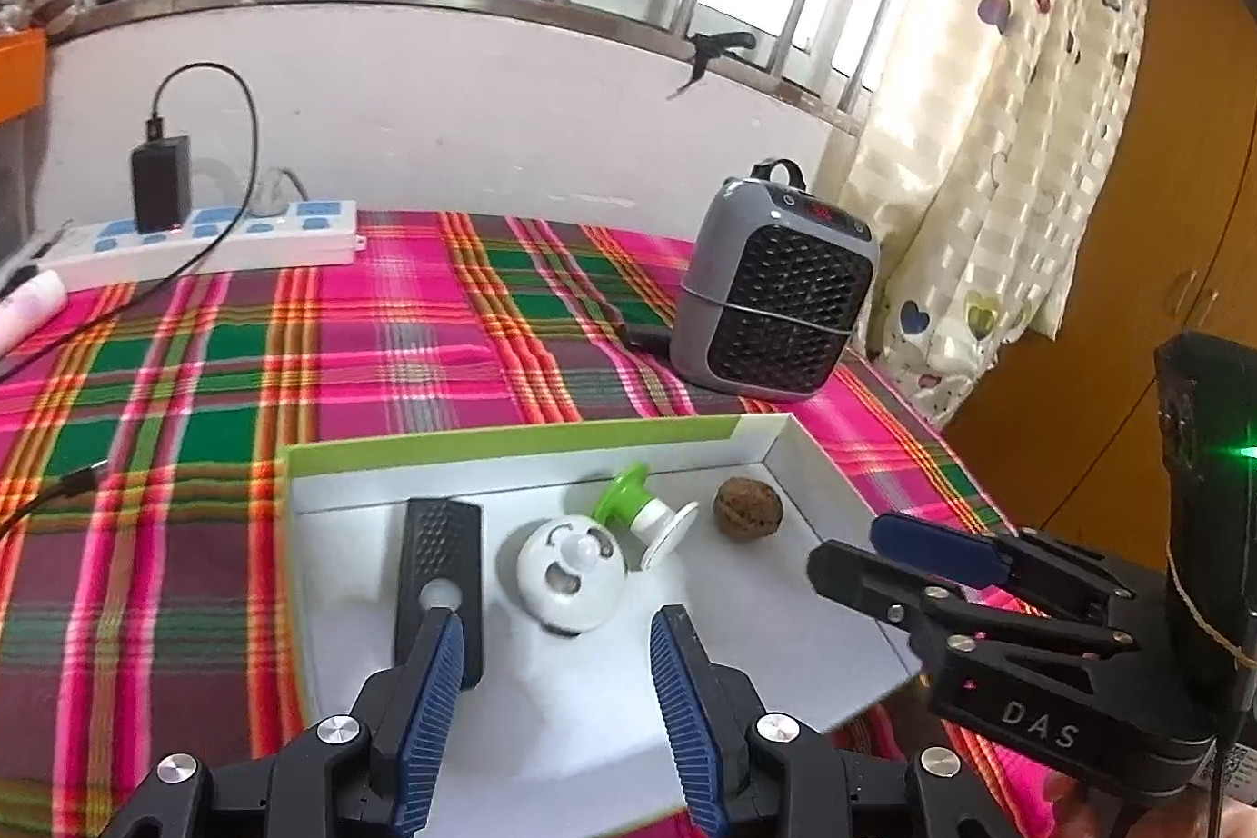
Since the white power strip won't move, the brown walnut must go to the left in the image to meet it.
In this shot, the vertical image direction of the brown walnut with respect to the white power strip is down.
